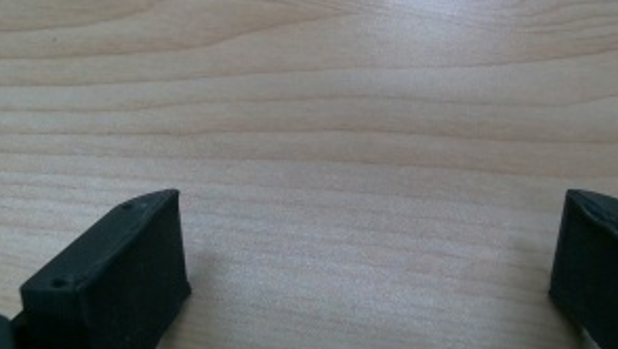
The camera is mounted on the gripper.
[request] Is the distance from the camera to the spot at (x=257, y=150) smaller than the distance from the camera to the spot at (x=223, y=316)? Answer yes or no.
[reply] no
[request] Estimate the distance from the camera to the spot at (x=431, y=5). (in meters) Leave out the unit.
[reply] 0.145
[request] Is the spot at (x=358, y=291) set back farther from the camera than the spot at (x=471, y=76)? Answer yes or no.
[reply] no
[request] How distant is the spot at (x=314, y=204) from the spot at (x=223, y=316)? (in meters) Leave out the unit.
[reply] 0.033
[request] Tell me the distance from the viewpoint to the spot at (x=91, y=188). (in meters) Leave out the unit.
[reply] 0.117
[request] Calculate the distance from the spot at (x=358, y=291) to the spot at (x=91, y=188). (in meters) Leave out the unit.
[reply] 0.071
